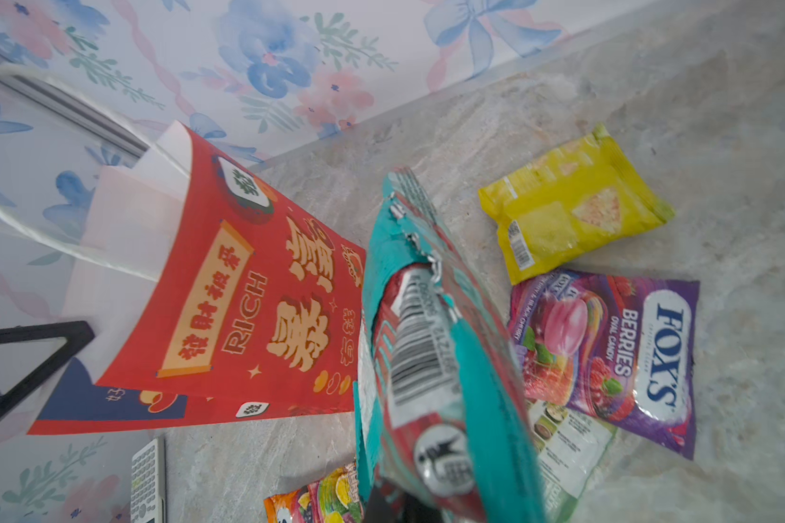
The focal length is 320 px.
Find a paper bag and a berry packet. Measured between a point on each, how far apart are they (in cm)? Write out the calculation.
Paper bag: pixel (249, 311), depth ≈ 23.8 cm
Berry packet: pixel (613, 355), depth ≈ 26.5 cm
Offset in the image plane ≈ 29.2 cm
Depth offset = 26.5 - 23.8 = 2.7 cm
Total distance = sqrt(offset in the image plane^2 + depth offset^2) = sqrt(29.2^2 + 2.7^2) = 29.3 cm
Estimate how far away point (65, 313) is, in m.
0.25
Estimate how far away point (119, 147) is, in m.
0.64
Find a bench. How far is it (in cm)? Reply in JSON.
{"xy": [711, 120], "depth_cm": 30.9}
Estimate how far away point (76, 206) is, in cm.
58.1
